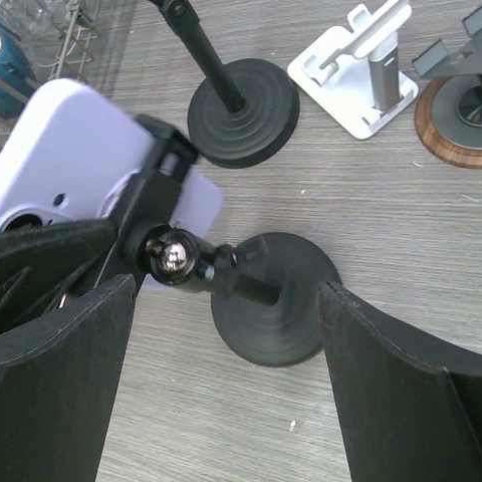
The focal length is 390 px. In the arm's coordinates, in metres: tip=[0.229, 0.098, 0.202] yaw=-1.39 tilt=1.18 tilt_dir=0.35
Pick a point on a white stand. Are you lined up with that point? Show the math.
White stand: pixel (348, 72)
Going straight down, the gripper lands at: (309, 320)
Error right in the picture ~ 0.044 m
Error up in the picture ~ 0.216 m
Picture right, in the arm's axes = (cos(yaw), sin(yaw)) = (cos(-1.39), sin(-1.39)) = (0.180, -0.984)
Picture up, in the arm's axes = (-sin(yaw), cos(yaw)) = (0.984, 0.180)
Move = error right * picture right + error up * picture up = 0.044 * (0.180, -0.984) + 0.216 * (0.984, 0.180) = (0.220, -0.004) m
New position = tip + move = (0.229, 0.098) + (0.220, -0.004) = (0.449, 0.094) m
Length of the move = sqrt(0.220**2 + (-0.004)**2) = 0.220 m
Lined up (within 0.02 m)? 0.220 >= 0.02, so no
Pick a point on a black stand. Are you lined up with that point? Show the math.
Black stand: pixel (244, 107)
Going straight down, the gripper lands at: (309, 320)
Error right in the picture ~ -0.051 m
Error up in the picture ~ 0.195 m
Picture right, in the arm's axes = (cos(yaw), sin(yaw)) = (cos(-1.39), sin(-1.39)) = (0.180, -0.984)
Picture up, in the arm's axes = (-sin(yaw), cos(yaw)) = (0.984, 0.180)
Move = error right * picture right + error up * picture up = -0.051 * (0.180, -0.984) + 0.195 * (0.984, 0.180) = (0.183, 0.085) m
New position = tip + move = (0.229, 0.098) + (0.183, 0.085) = (0.412, 0.183) m
Length of the move = sqrt(0.183**2 + 0.085**2) = 0.202 m
Lined up (within 0.02 m)? 0.202 >= 0.02, so no
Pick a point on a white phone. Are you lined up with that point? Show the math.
White phone: pixel (72, 151)
Going straight down, the gripper lands at: (309, 320)
Error right in the picture ~ -0.044 m
Error up in the picture ~ 0.047 m
Picture right, in the arm's axes = (cos(yaw), sin(yaw)) = (cos(-1.39), sin(-1.39)) = (0.180, -0.984)
Picture up, in the arm's axes = (-sin(yaw), cos(yaw)) = (0.984, 0.180)
Move = error right * picture right + error up * picture up = -0.044 * (0.180, -0.984) + 0.047 * (0.984, 0.180) = (0.038, 0.052) m
New position = tip + move = (0.229, 0.098) + (0.038, 0.052) = (0.267, 0.150) m
Length of the move = sqrt(0.038**2 + 0.052**2) = 0.064 m
Lined up (within 0.02 m)? 0.064 >= 0.02, so no
